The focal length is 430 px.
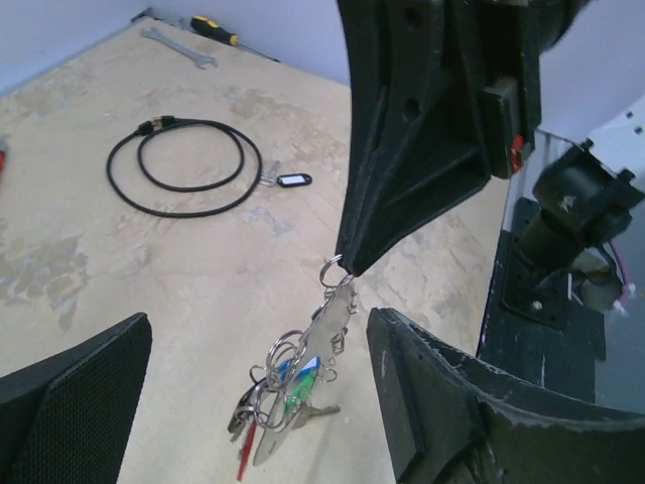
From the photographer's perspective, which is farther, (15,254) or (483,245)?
(483,245)

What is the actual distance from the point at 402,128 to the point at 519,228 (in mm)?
455

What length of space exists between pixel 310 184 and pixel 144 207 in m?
0.211

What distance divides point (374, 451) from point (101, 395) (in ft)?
1.054

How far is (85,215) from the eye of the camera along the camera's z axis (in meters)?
0.473

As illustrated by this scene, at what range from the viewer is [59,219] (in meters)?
0.463

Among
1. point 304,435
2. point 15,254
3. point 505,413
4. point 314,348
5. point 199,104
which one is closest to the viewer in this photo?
point 505,413

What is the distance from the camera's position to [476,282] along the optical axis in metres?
0.514

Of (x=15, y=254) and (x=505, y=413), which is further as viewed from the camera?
(x=15, y=254)

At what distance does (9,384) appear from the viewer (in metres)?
0.078

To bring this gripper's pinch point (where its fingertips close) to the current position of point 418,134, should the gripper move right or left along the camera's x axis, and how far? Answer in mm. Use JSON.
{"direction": "right", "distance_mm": 59}

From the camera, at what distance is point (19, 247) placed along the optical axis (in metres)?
0.430

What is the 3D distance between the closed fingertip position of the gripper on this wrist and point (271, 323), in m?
0.290

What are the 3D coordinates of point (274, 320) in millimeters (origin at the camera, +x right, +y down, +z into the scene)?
(-49, 78, 433)

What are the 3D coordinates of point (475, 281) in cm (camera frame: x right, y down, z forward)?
(17.5, 4.6, 51.3)

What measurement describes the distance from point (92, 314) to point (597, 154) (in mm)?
506

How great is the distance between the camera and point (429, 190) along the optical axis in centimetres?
20.9

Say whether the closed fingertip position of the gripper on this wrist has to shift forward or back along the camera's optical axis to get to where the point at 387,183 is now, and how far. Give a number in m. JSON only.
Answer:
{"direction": "forward", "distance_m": 0.038}

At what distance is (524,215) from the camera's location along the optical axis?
0.590m

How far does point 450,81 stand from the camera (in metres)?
0.172

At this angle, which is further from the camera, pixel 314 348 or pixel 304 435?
pixel 304 435

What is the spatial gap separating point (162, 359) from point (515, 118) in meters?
0.341

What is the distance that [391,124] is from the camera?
17.6 cm

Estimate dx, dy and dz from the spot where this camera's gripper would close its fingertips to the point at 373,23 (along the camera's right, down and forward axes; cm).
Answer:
(3.8, -10.7, 1.8)

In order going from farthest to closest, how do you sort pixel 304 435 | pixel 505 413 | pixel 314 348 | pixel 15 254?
pixel 15 254
pixel 304 435
pixel 314 348
pixel 505 413

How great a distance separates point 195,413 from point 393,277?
0.255m

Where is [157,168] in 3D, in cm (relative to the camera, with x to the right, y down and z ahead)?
(-21.3, -9.4, 54.2)
